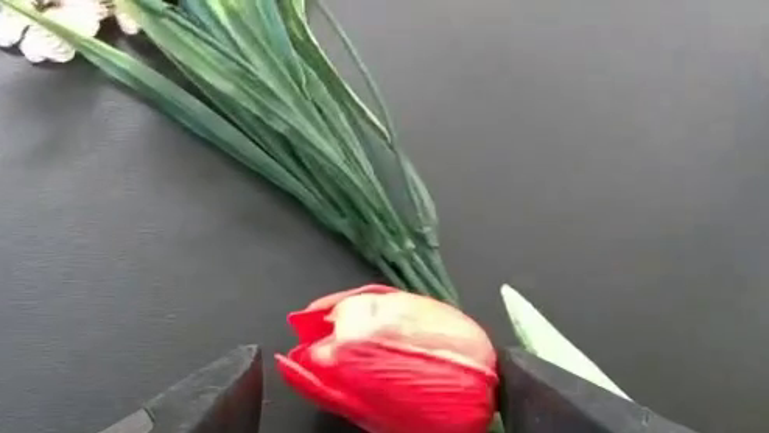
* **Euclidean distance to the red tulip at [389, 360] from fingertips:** 1.0 cm
